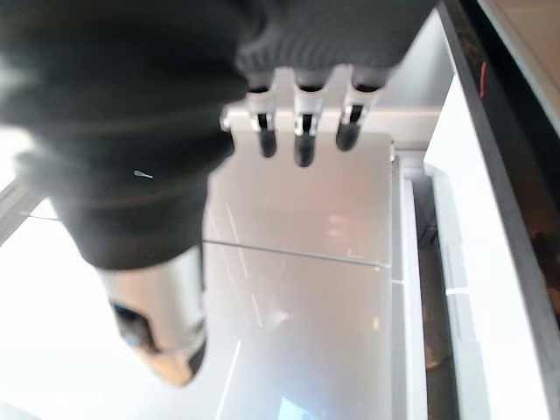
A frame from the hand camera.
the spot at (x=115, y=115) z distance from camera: 52 millimeters
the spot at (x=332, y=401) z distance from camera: 412 millimeters
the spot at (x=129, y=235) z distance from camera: 64 millimeters
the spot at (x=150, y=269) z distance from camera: 68 millimeters
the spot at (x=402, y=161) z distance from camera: 718 millimeters
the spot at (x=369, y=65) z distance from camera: 79 millimeters
